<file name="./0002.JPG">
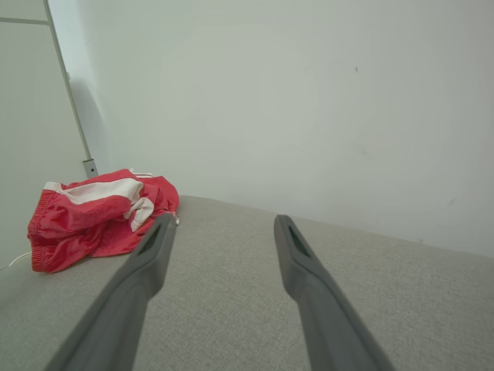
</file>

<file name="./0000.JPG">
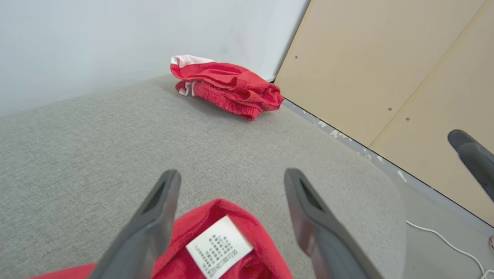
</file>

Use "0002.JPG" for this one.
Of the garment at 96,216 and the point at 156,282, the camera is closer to the point at 156,282.
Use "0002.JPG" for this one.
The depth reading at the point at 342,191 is 58.4 centimeters.
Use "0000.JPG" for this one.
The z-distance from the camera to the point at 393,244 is 32.9 centimeters.
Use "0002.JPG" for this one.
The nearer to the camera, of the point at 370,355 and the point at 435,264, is the point at 370,355.
